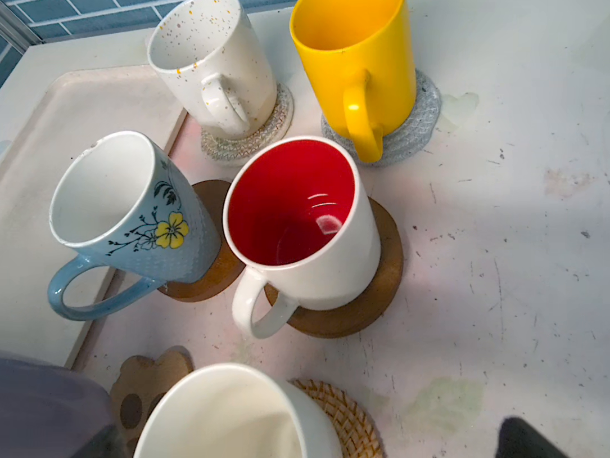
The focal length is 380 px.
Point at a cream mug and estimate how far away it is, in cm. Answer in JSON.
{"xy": [231, 61], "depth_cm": 30.7}
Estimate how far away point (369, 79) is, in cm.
25.6
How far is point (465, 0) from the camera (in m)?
0.37
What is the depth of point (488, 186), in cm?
28.4
